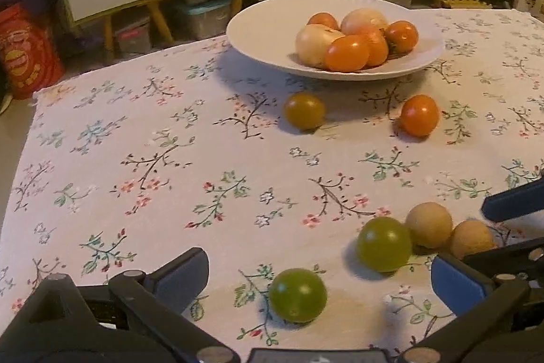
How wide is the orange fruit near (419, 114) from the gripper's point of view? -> 0.031m, roughly.
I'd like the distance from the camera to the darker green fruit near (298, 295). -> 0.156m.
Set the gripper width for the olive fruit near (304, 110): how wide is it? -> Best guess: 0.033m.
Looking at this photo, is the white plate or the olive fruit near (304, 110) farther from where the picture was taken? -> The white plate is further away.
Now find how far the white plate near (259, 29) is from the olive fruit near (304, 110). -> Roughly 0.139m in a straight line.
